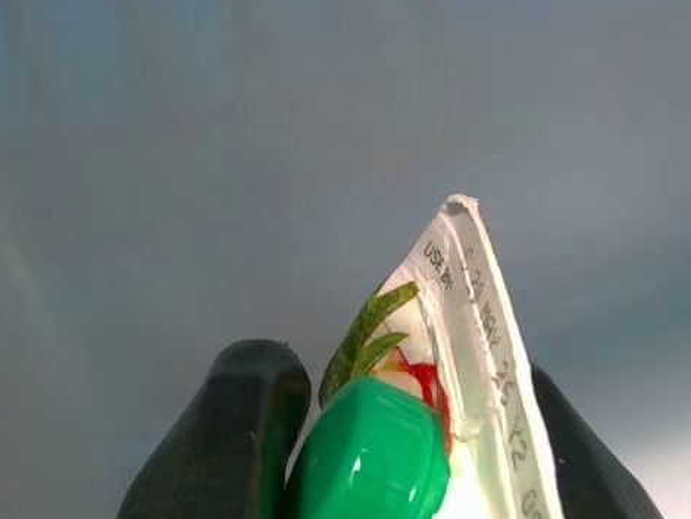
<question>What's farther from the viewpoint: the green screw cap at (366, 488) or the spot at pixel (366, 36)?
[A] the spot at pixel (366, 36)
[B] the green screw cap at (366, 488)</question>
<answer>[A] the spot at pixel (366, 36)</answer>
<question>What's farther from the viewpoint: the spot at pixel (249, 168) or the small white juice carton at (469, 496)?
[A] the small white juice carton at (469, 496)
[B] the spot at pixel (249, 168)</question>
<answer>[B] the spot at pixel (249, 168)</answer>
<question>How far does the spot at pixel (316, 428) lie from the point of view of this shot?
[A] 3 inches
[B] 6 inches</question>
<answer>[A] 3 inches</answer>
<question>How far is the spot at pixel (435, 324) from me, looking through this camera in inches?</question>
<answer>3 inches.</answer>
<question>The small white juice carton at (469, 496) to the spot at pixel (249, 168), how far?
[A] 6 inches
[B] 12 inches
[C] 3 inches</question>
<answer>[A] 6 inches</answer>
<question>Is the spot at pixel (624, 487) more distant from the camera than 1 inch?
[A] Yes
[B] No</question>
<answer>[A] Yes</answer>
